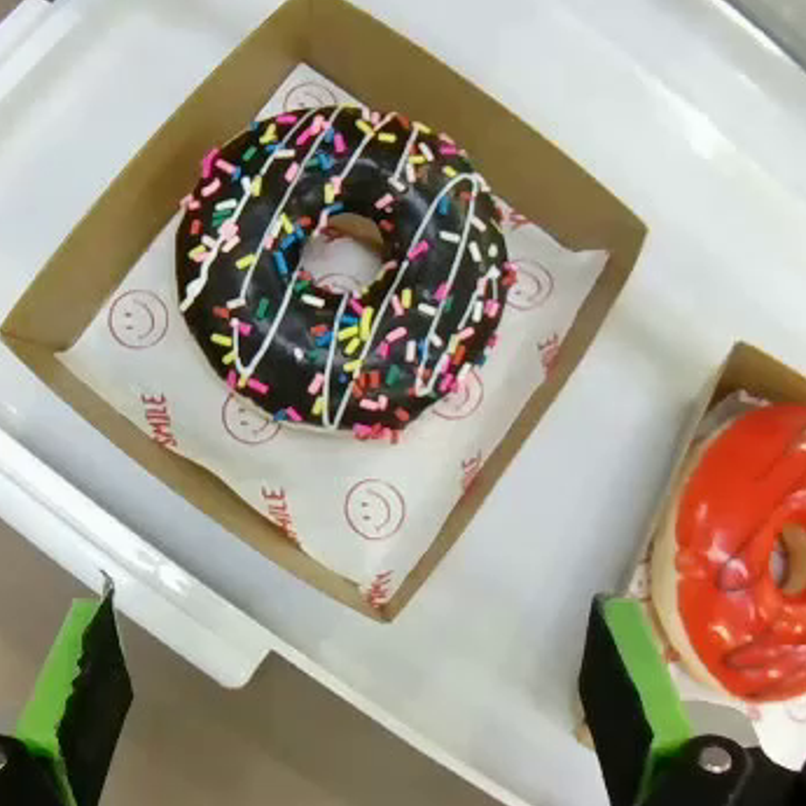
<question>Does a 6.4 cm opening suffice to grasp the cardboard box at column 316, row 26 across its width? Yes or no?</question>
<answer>No.</answer>
